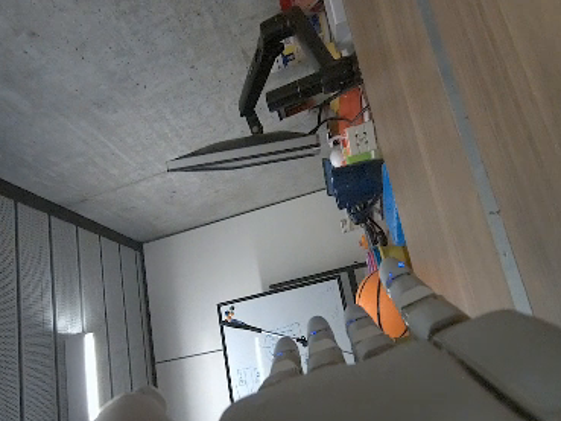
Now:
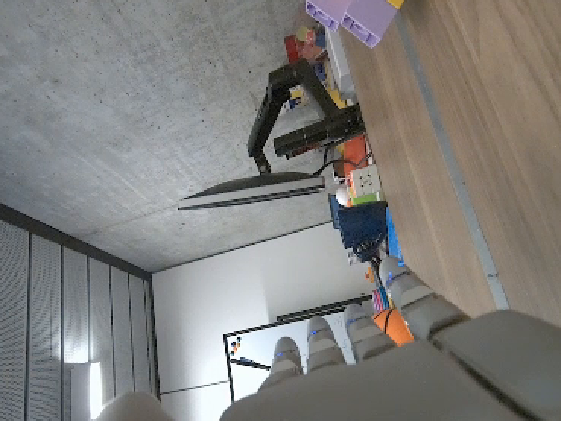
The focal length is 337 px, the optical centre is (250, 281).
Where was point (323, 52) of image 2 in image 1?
[318, 1]
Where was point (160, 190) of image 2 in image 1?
[148, 156]
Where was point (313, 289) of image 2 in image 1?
[307, 257]
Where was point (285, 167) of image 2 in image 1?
[277, 128]
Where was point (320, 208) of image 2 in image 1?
[313, 175]
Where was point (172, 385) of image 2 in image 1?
[166, 355]
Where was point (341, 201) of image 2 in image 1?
[335, 163]
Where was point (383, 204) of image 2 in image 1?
[379, 162]
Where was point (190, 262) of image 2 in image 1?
[182, 231]
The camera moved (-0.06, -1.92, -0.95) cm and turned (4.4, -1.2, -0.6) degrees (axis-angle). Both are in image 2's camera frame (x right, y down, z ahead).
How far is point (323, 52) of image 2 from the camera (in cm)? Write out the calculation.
In image 1: (318, 1)
Lens distortion: small, but non-square pixels can throw off triangulation
Estimated depth: about 99.0 cm
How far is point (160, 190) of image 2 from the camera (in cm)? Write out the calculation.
In image 1: (148, 156)
Lens distortion: small, but non-square pixels can throw off triangulation
Estimated depth: about 173.9 cm
